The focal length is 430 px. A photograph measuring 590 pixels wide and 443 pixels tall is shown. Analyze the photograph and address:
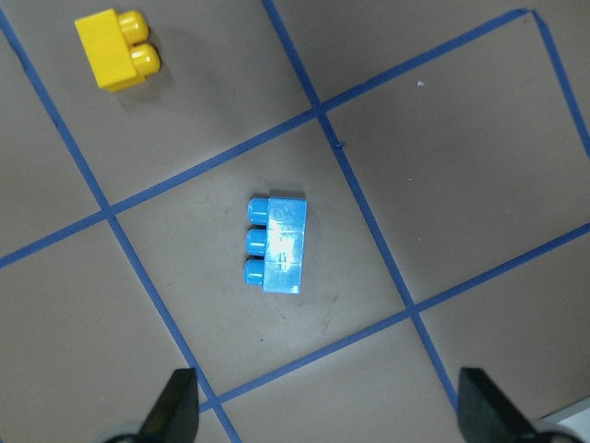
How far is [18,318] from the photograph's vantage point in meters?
0.435

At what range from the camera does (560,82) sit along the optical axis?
0.427m

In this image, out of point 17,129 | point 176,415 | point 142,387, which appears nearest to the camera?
point 176,415

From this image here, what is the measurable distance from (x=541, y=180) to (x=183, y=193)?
366mm

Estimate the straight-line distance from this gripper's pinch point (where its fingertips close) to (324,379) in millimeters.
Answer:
323

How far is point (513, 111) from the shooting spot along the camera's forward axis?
429 mm

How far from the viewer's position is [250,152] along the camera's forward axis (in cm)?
42.1

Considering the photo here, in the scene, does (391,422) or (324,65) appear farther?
(391,422)

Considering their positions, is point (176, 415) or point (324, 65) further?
point (324, 65)

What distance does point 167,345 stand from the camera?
44.8 centimetres

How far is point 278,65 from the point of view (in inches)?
16.14

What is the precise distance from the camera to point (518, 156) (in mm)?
436

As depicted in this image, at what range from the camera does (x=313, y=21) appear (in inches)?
15.96

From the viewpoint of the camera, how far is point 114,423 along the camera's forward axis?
45.9 cm

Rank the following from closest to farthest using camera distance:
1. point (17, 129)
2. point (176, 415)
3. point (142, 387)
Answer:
1. point (176, 415)
2. point (17, 129)
3. point (142, 387)

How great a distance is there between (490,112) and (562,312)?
0.765ft

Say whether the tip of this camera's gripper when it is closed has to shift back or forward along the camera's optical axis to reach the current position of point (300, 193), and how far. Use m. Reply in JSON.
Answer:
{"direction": "forward", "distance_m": 0.270}

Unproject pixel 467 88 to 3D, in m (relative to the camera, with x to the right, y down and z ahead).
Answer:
(0.167, -0.132, 0.423)

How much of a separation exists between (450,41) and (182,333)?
1.312 ft

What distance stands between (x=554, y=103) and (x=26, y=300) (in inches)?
22.49

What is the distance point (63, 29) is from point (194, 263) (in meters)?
0.251

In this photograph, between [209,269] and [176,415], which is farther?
[209,269]

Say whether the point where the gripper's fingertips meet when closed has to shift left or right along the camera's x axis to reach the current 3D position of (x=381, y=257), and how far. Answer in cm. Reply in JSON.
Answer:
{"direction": "right", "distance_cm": 7.4}

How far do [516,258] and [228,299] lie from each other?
1.009 ft

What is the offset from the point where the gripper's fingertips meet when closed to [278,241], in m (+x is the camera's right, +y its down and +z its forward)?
(-0.031, -0.039, 0.248)

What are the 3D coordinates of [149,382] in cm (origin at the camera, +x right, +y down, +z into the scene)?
(-15.9, 17.2, 45.3)

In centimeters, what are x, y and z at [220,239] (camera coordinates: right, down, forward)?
(-8.0, 1.9, 43.4)
